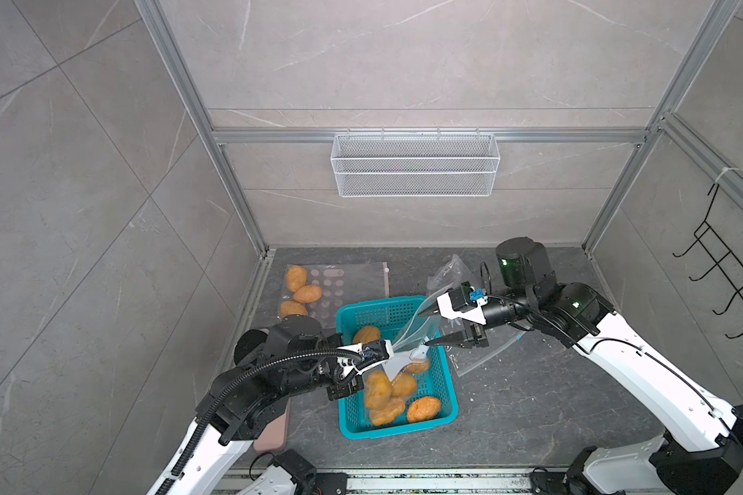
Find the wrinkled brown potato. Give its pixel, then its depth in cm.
(297, 275), 108.5 cm
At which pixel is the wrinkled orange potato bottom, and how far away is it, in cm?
(424, 409), 80.9 cm
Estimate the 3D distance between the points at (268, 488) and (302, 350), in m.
0.31
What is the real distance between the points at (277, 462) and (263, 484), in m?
0.06
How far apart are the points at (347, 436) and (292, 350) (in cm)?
36.2
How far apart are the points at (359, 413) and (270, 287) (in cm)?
53.1
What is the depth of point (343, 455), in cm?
80.3
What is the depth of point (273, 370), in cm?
46.0
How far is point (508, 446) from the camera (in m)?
0.82
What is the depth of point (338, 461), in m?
0.79
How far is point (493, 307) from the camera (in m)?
0.54
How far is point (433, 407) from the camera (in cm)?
81.3
